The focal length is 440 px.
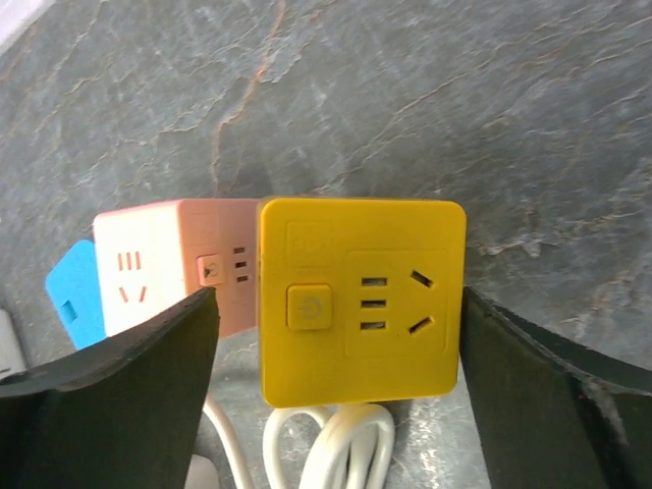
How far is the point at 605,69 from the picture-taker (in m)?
0.140

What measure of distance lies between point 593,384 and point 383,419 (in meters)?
0.122

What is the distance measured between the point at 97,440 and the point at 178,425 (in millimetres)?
39

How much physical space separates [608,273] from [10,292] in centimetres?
44.3

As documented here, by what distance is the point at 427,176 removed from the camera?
0.576 ft

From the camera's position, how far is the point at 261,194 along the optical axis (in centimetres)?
22.4

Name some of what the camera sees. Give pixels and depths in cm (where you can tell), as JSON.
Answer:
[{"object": "yellow cube socket", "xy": [360, 301], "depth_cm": 12.3}, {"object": "coiled white cable", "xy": [339, 448]}]

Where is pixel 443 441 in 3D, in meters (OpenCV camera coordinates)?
(0.049, 0.082, 0.180)

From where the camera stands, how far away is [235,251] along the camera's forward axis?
19.3cm

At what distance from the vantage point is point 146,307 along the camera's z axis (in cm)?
18.5

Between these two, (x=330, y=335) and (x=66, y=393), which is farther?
(x=330, y=335)

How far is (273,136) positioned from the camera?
0.217 meters

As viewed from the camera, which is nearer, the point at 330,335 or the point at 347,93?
the point at 330,335

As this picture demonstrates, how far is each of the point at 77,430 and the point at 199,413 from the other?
0.200 feet

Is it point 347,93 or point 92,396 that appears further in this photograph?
point 347,93

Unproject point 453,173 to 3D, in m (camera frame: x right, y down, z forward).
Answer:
(0.050, -0.028, 0.170)

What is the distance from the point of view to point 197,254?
0.176m

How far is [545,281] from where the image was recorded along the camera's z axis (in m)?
0.155
